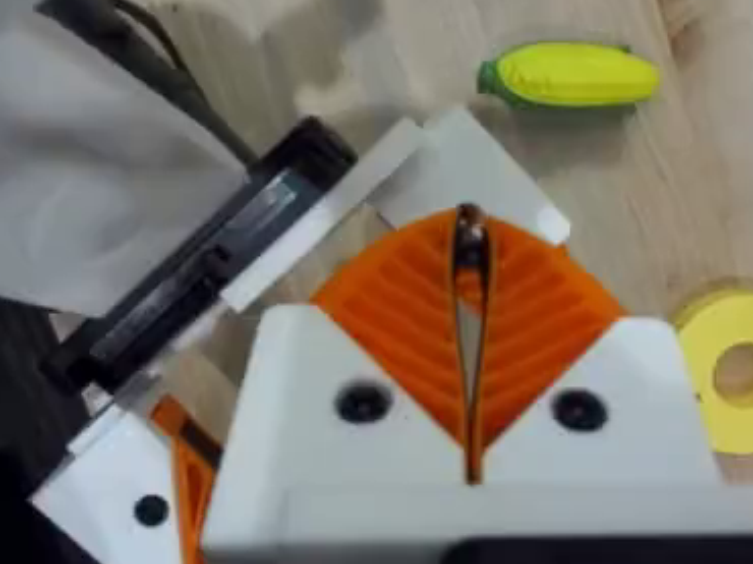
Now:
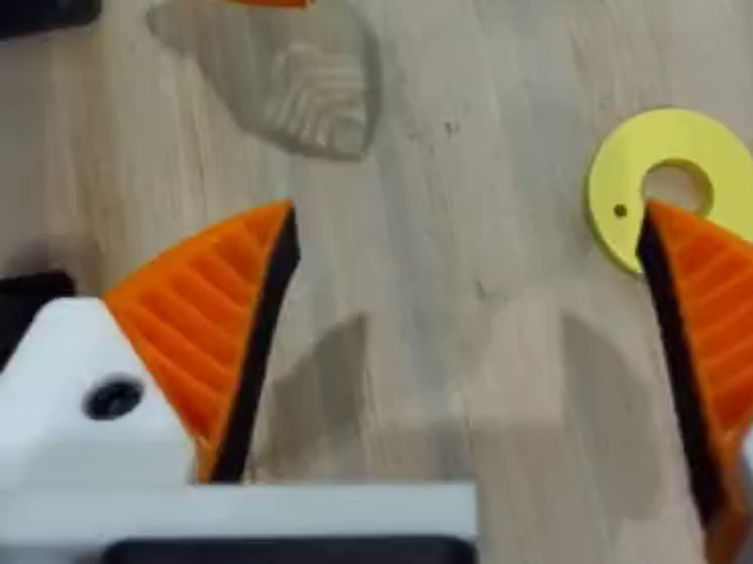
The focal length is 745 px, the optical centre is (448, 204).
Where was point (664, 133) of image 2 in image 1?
[734, 320]
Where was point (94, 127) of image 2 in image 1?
[193, 377]
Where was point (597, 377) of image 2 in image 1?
hidden
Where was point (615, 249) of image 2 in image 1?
hidden
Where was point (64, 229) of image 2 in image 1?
hidden
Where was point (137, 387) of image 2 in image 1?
on the gripper
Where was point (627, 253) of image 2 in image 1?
[704, 437]
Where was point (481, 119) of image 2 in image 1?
hidden
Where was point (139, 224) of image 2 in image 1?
hidden
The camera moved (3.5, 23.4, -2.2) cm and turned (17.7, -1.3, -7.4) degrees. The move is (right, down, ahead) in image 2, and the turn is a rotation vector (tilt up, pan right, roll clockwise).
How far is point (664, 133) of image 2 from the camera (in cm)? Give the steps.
In image 1: (734, 320)
Lens distortion: small
Corrected for the turn = (734, 320) rotated by (-17.7, 1.3, 7.4) degrees = (752, 622)
Shift in y = 622 - 133 = 489 px
Pixels from centre = 622 - 204 = 418 px
Depth = (focal length * move down - pixels from centre * move ahead) / shift = (745 * 23.4 - 418 * (-2.2)) / 489 = (17433 - (-919.6)) / 489 = 18352.6 / 489 = 37.5 cm
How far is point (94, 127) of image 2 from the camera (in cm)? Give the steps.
In image 1: (193, 377)
Lens distortion: small
Corrected for the turn = (193, 377) rotated by (-17.7, 1.3, 7.4) degrees = (143, 604)
Shift in y = 604 - 127 = 477 px
Pixels from centre = 604 - 204 = 400 px
Depth = (focal length * move down - pixels from centre * move ahead) / shift = (745 * 23.4 - 400 * (-2.2)) / 477 = (17433 - (-880)) / 477 = 18313 / 477 = 38.4 cm
